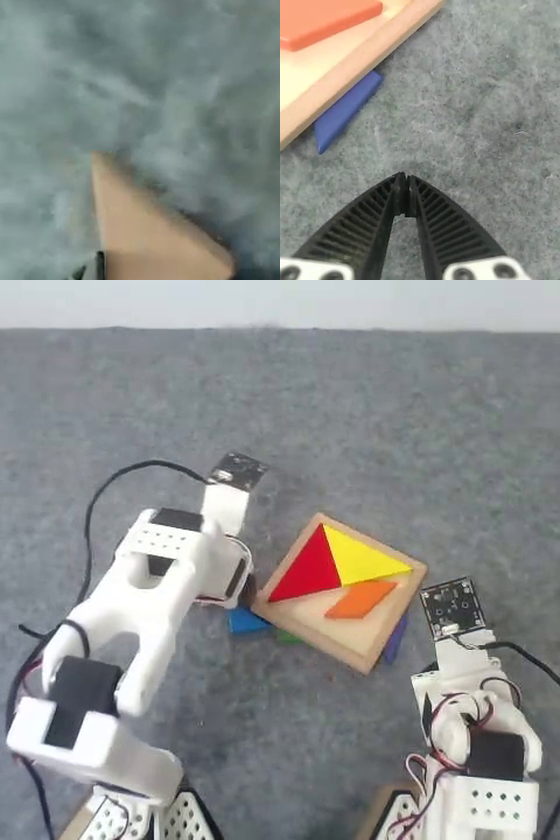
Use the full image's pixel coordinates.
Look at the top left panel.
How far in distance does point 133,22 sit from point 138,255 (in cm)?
4.4

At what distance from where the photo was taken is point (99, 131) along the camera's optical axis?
0.403 ft

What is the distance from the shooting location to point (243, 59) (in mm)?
118

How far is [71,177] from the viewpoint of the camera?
0.125 metres

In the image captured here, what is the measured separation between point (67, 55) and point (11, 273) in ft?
0.153

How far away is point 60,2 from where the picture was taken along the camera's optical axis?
0.118 meters

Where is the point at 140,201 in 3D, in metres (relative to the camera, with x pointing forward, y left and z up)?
(0.120, 0.000, -0.012)

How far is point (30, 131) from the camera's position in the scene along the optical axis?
0.405 ft

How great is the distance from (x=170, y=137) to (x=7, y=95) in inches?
1.26

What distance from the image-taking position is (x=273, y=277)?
0.128 meters

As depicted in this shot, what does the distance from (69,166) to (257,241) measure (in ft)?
0.134

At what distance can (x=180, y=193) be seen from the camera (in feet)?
0.409

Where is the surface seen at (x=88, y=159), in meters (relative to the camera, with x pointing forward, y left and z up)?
(0.124, 0.010, -0.004)

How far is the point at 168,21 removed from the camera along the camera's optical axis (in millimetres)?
117

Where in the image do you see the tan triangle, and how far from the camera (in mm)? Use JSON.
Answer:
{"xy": [152, 272], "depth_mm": 121}
